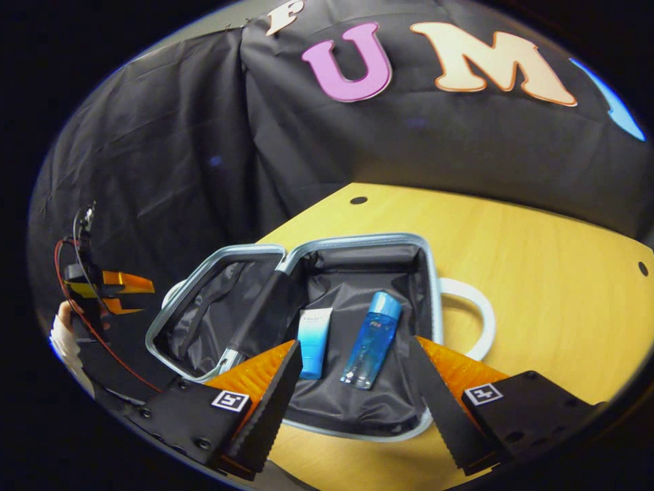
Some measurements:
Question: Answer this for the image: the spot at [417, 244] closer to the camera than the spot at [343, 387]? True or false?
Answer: False.

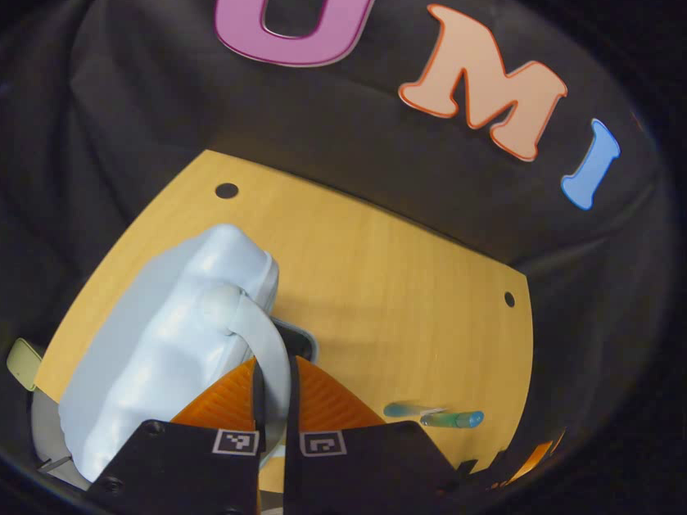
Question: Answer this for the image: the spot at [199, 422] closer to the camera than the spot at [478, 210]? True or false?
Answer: True.

